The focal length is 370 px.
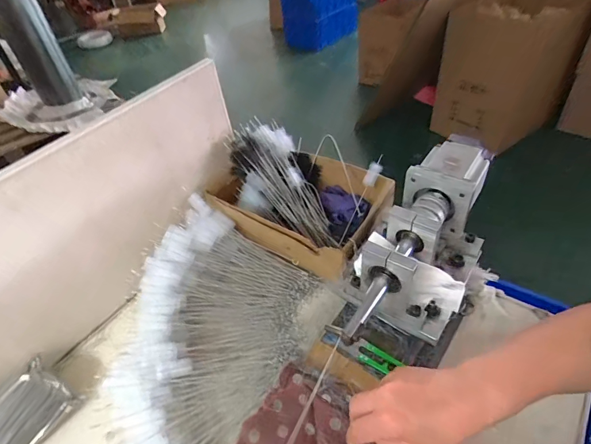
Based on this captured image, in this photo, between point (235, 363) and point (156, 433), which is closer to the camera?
point (156, 433)

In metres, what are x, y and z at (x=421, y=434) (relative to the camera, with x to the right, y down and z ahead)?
(0.104, 0.176, 0.310)

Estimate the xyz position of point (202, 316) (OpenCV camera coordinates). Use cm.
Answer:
(-13.4, 13.6, 53.7)

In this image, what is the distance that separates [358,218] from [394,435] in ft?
1.17

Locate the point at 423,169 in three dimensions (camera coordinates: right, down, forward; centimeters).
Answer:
(16.9, -6.9, 49.4)

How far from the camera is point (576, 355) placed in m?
0.34

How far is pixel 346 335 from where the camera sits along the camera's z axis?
0.38 meters

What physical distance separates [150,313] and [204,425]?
0.553ft

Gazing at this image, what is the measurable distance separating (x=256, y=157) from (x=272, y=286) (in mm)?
232

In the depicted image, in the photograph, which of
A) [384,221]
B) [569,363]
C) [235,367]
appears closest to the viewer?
[569,363]

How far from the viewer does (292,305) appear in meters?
0.57

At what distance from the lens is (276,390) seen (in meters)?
0.43

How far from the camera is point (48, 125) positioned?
237.6 centimetres

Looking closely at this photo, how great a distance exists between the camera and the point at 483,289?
1.781 ft

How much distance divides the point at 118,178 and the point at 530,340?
525 mm

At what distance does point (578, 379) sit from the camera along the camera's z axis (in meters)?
0.33

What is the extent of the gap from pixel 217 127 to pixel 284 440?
1.599ft

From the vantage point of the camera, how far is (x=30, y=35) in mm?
2211

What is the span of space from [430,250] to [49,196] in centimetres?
46.9

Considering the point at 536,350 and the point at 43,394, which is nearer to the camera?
the point at 536,350

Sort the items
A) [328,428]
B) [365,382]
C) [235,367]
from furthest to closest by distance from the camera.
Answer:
[235,367] → [365,382] → [328,428]

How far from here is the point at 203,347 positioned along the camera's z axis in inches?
19.75
